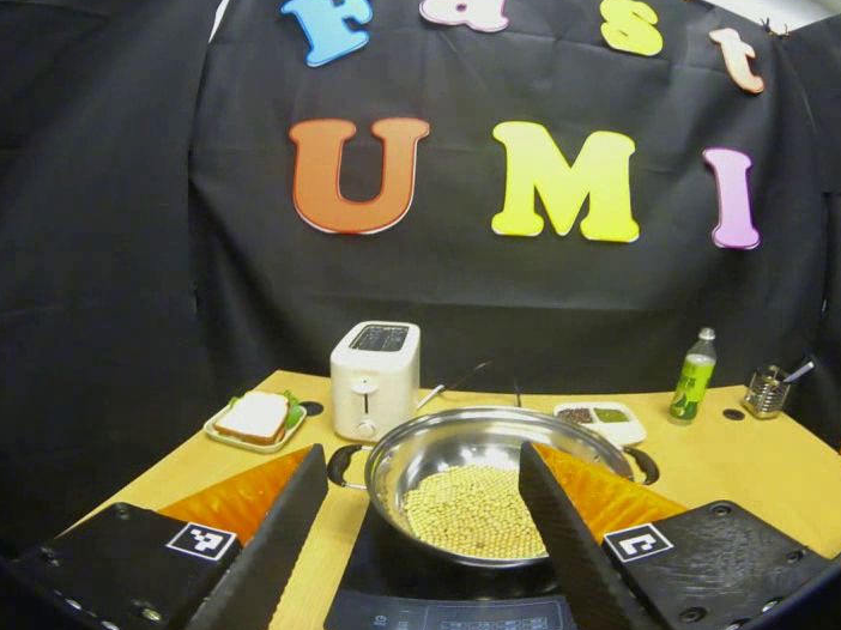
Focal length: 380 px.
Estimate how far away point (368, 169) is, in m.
0.772
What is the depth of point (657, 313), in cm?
76.6
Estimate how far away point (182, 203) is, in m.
0.722
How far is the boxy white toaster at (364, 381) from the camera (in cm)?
53.0
